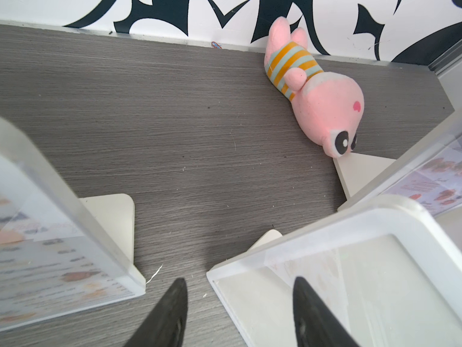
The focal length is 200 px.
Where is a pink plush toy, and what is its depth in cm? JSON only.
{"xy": [317, 94], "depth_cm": 27.6}
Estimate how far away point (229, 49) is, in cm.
37.0
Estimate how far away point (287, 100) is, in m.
0.36
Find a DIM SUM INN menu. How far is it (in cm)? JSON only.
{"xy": [20, 235], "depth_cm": 8.0}
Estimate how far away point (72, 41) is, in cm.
29.8
